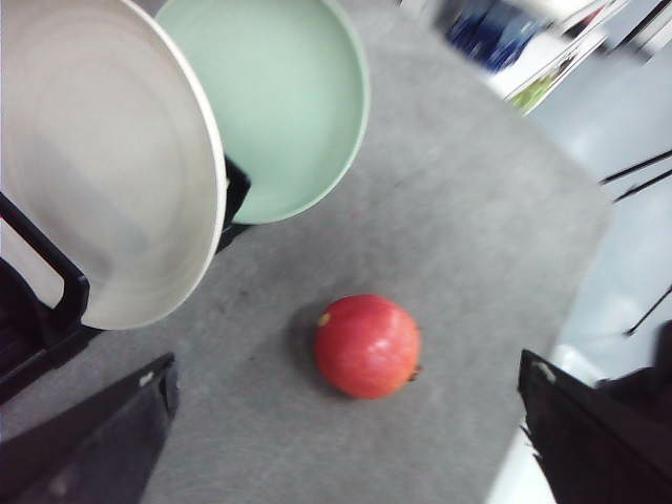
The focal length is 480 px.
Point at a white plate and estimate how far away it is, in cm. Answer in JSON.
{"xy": [112, 156], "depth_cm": 30.0}
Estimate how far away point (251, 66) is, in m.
0.407
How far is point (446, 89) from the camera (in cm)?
74.2
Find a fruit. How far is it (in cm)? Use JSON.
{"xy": [368, 341], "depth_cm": 34.6}
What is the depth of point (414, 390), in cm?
42.0
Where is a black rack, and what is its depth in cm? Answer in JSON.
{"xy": [43, 336], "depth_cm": 29.9}
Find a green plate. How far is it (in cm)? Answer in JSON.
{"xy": [278, 65], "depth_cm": 40.2}
